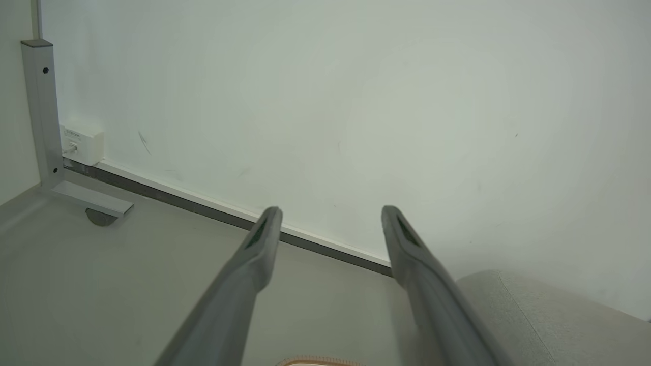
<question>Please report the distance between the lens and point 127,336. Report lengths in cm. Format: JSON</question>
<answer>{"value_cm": 44.4}</answer>
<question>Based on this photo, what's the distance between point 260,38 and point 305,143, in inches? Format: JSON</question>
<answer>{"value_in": 9.7}</answer>
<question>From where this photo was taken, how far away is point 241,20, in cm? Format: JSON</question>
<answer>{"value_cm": 49.1}</answer>
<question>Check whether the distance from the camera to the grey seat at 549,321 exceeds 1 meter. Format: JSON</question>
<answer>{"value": false}</answer>
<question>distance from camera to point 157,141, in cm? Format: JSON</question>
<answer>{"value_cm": 62.2}</answer>
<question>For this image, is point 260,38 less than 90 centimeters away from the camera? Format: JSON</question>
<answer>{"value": true}</answer>
